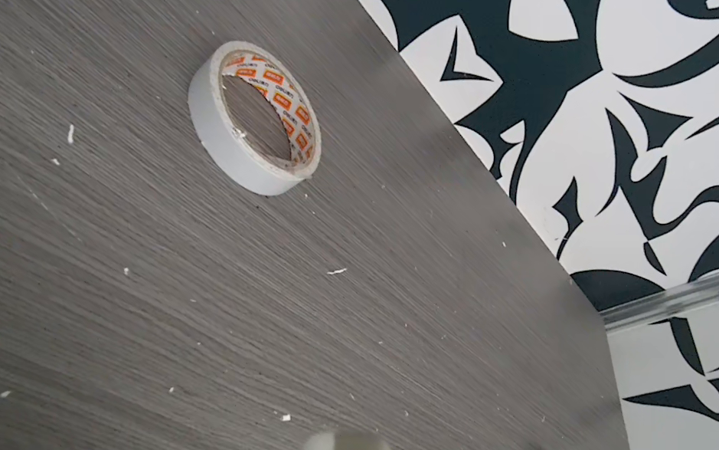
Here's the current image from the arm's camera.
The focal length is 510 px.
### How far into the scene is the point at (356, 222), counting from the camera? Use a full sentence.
The distance from the camera to the point at (356, 222) is 16.6 in.

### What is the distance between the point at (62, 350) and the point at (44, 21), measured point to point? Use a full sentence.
The distance from the point at (62, 350) to the point at (44, 21) is 6.2 in.

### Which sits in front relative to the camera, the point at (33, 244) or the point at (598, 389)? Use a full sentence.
Depth-wise, of the point at (33, 244) and the point at (598, 389), the nearer is the point at (33, 244).

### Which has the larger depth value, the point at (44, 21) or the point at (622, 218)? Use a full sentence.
For the point at (44, 21) versus the point at (622, 218), the deeper object is the point at (622, 218).

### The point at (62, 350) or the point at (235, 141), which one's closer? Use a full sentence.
Comparing the point at (235, 141) and the point at (62, 350), the smaller distance from the camera belongs to the point at (62, 350).

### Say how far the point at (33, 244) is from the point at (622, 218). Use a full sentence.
The direct distance between the point at (33, 244) and the point at (622, 218) works out to 32.4 in.

